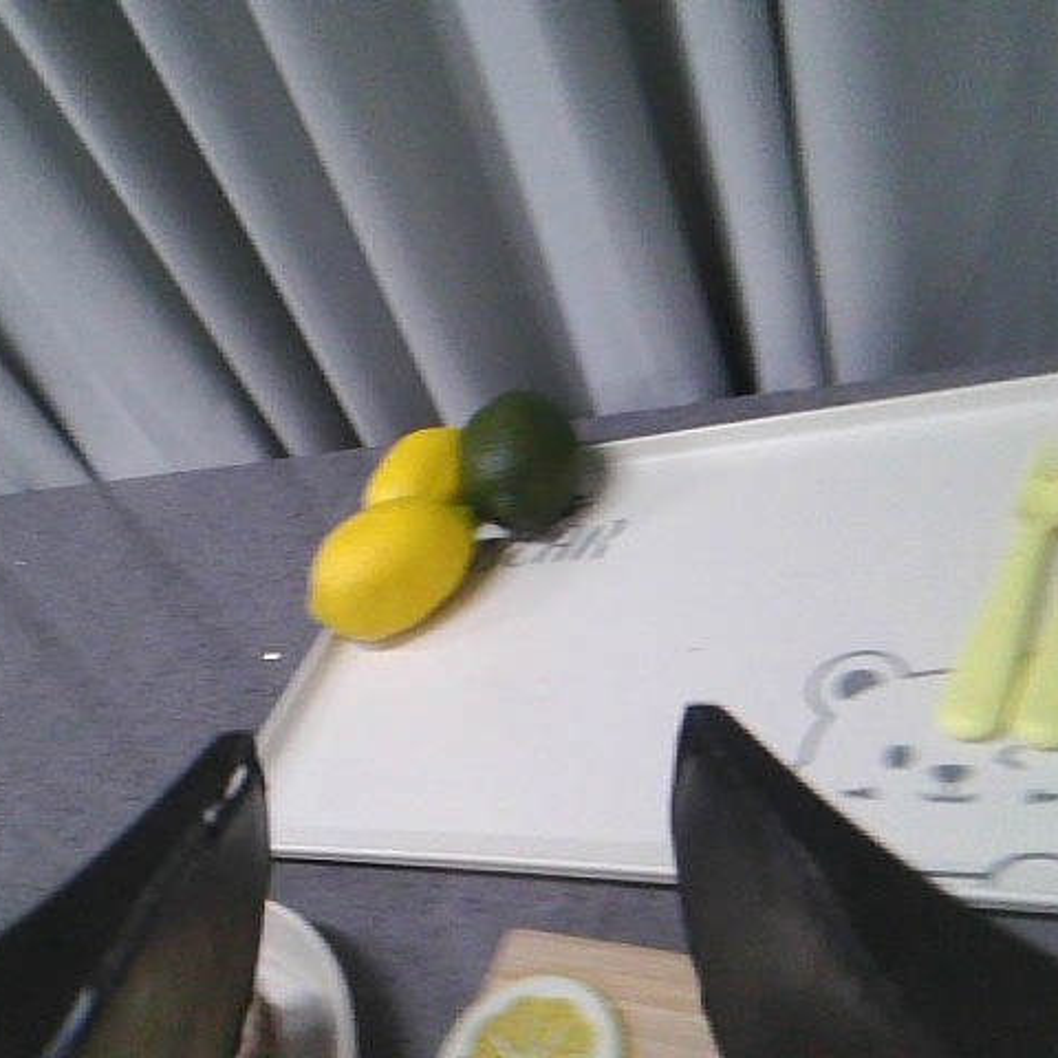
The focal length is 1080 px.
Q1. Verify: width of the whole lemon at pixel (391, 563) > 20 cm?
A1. no

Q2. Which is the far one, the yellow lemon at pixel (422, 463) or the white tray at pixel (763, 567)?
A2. the yellow lemon

